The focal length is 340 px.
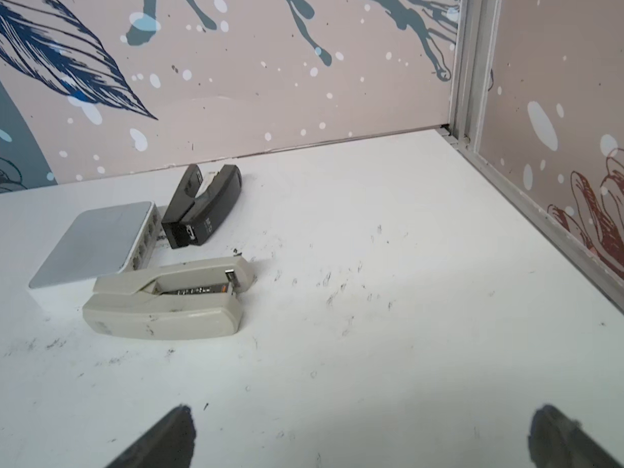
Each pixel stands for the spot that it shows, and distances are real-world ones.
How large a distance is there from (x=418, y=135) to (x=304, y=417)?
0.378 meters

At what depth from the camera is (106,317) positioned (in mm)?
249

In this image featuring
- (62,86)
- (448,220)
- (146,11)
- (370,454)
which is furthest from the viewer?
(62,86)

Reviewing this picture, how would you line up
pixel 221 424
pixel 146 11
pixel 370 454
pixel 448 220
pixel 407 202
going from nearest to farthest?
pixel 370 454 → pixel 221 424 → pixel 448 220 → pixel 407 202 → pixel 146 11

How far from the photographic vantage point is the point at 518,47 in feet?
1.219

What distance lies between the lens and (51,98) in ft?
1.508

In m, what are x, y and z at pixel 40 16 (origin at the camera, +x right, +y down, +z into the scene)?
(-0.289, -0.221, 0.418)

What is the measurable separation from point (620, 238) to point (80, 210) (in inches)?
21.65

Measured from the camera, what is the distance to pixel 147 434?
0.284 feet

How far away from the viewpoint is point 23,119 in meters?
0.469

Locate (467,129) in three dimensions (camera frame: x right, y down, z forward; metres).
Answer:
(0.242, -0.151, 0.494)

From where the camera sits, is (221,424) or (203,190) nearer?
(221,424)

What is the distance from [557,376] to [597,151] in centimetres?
22.1

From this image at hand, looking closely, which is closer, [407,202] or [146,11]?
[407,202]

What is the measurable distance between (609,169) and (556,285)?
0.134 metres

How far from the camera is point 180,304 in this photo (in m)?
0.240

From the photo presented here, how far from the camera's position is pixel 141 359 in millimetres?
249

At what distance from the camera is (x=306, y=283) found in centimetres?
27.8

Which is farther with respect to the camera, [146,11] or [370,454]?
[146,11]

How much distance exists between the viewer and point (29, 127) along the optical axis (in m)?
0.474

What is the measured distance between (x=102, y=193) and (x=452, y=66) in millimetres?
481

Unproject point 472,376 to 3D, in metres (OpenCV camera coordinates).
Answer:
(0.100, 0.082, 0.198)

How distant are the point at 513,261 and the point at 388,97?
313mm
